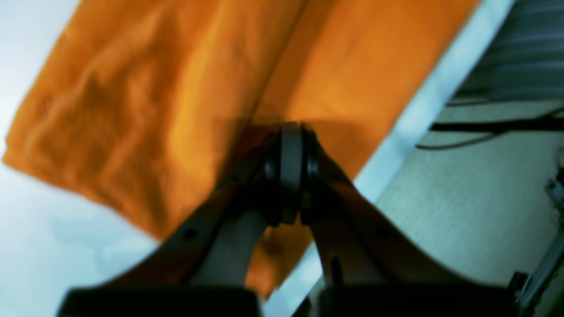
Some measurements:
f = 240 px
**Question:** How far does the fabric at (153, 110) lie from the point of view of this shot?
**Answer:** 124 mm

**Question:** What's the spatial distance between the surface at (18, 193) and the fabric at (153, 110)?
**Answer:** 84 mm

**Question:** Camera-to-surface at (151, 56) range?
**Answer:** 118 mm

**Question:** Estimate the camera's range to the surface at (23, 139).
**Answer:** 116 mm

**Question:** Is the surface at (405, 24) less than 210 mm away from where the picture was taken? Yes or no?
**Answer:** Yes

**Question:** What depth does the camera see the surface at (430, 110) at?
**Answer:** 146 mm

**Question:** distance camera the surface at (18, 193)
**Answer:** 123 mm

